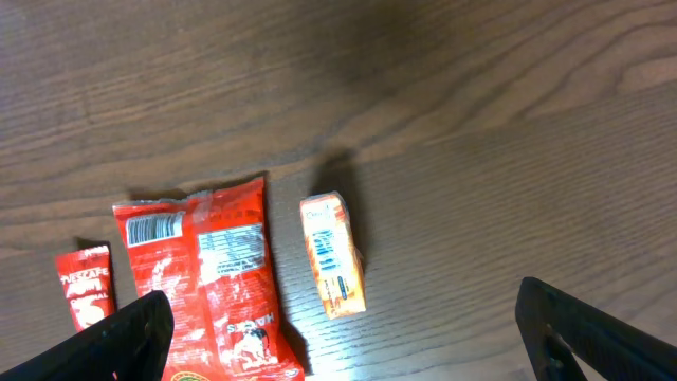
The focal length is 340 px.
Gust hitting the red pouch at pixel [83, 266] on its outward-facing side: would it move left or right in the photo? right
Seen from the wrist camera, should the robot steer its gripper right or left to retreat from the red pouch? right
